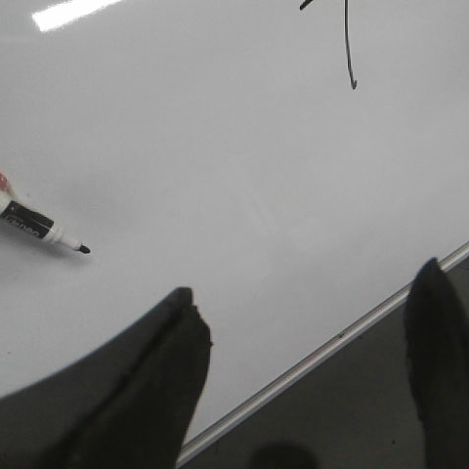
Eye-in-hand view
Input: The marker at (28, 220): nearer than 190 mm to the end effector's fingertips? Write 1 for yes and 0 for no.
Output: 0
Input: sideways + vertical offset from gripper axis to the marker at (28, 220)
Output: It's 169 mm to the left and 37 mm down.
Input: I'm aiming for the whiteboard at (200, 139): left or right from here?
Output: The whiteboard at (200, 139)? left.
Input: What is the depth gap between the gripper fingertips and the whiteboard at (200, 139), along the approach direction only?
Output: That'd be 263 mm.
